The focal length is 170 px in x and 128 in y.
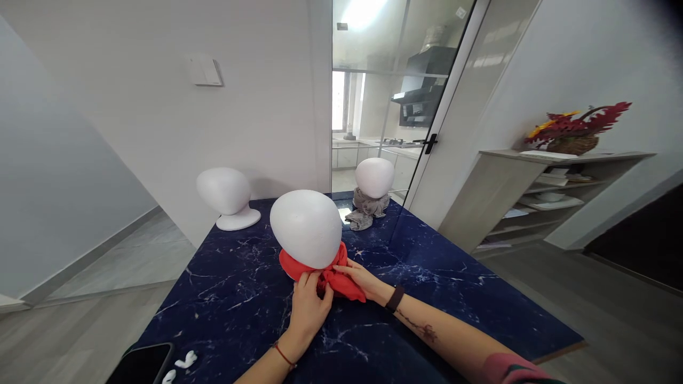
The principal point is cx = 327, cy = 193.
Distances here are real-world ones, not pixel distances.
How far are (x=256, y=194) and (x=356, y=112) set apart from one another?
3091 millimetres

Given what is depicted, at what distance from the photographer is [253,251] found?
52.4 cm

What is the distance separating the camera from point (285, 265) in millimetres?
400

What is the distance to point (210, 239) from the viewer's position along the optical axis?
1.917ft

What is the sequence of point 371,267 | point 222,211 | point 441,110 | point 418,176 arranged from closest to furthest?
point 371,267, point 222,211, point 441,110, point 418,176

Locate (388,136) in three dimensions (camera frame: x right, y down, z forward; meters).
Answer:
(0.974, -1.203, 2.647)

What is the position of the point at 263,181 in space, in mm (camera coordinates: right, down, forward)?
(-300, -72, 773)

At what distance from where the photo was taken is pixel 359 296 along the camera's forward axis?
34.6 centimetres

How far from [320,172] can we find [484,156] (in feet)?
3.369

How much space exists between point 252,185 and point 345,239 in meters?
0.523

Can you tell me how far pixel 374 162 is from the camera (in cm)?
66.9

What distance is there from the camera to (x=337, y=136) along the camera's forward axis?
3.018 metres

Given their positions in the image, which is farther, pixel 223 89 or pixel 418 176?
pixel 418 176

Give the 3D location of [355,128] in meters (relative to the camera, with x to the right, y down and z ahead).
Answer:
(0.511, -1.563, 3.034)

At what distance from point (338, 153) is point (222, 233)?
2925 mm

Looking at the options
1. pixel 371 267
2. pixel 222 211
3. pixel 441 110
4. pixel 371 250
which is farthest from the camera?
pixel 441 110

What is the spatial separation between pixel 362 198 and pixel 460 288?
0.448 meters

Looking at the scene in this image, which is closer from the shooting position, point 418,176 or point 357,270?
point 357,270

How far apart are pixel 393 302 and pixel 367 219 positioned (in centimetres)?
36.2

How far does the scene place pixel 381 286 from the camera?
0.340 meters

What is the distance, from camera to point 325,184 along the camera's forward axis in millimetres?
897

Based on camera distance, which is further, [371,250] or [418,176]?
[418,176]

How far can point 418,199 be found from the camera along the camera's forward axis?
1434mm
